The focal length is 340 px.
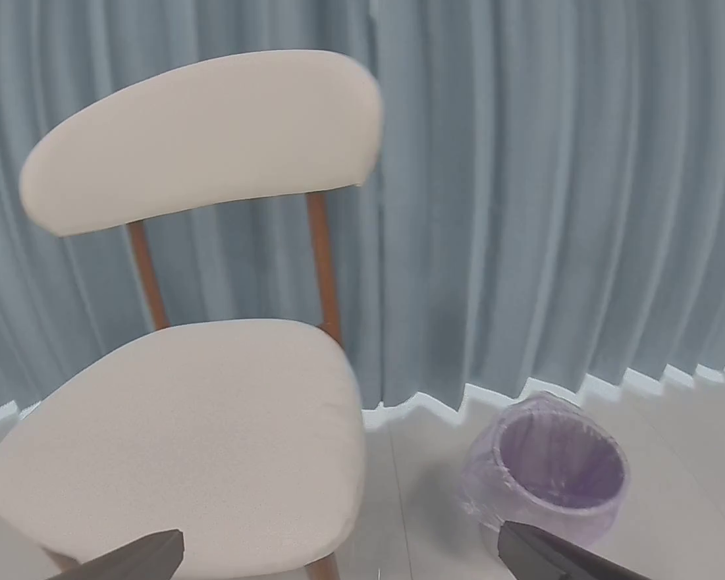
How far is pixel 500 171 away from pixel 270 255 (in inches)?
21.83

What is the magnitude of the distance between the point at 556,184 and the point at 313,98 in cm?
58.6

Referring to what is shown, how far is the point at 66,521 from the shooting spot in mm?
165

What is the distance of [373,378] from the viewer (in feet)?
2.786

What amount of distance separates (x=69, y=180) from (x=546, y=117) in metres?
0.850

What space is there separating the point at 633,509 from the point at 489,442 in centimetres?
45.6

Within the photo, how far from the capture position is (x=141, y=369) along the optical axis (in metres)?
0.361

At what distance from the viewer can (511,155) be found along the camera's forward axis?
74.1 centimetres

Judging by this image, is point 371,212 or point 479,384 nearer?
point 371,212

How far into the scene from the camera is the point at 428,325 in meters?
0.882

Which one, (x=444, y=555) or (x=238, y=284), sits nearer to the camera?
(x=444, y=555)

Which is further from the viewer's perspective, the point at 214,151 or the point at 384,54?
the point at 384,54

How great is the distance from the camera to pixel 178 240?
0.694m

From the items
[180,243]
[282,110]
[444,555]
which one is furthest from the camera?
[180,243]

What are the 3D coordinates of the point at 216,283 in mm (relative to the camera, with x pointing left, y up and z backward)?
(315, 22, -708)

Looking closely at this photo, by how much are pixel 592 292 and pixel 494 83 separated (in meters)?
0.559

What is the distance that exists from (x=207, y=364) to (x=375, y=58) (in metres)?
0.608

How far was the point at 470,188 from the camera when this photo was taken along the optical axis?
69.7cm

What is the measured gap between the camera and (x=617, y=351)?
894 mm

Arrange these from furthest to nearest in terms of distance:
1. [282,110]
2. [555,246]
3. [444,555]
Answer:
[555,246] > [444,555] > [282,110]

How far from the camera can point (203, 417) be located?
11.15 inches

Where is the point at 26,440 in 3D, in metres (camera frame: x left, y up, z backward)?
(0.347, -0.136, -0.229)

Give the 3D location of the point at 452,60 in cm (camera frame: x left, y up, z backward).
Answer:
(-18.2, 46.2, -62.9)
